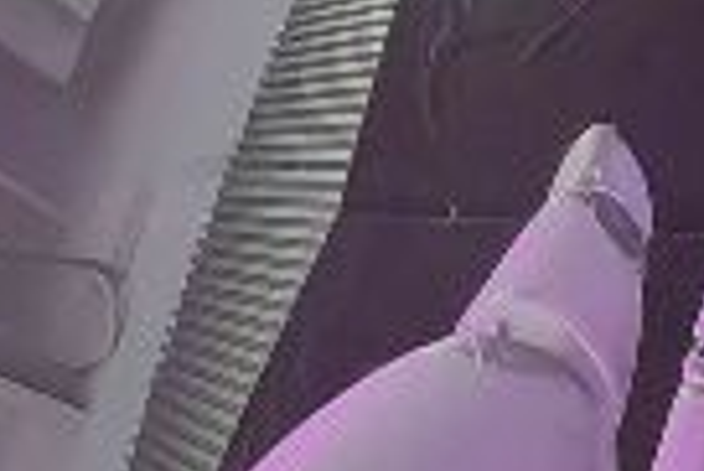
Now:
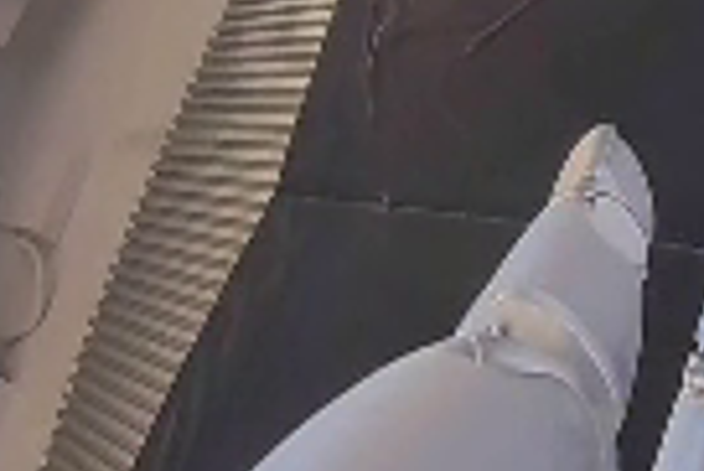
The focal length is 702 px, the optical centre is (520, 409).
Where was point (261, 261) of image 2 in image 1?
[329, 280]
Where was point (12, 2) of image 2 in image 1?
[71, 40]
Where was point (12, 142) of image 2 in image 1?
[77, 176]
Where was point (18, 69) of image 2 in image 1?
[79, 105]
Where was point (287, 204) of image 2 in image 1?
[352, 221]
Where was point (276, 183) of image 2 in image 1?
[340, 202]
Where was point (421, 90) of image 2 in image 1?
[483, 98]
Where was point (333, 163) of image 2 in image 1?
[398, 177]
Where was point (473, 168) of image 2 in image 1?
[540, 173]
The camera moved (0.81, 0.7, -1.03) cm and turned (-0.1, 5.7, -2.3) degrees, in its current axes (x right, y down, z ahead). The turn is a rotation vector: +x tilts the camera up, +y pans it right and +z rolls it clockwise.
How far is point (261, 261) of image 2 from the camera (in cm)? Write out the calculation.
Same point in image 1: (329, 280)
Lens distortion: too large to triangulate
Depth by eye: about 112.8 cm
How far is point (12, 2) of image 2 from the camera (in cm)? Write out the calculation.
Same point in image 1: (71, 40)
Lens distortion: too large to triangulate
Depth by eye: about 164.3 cm
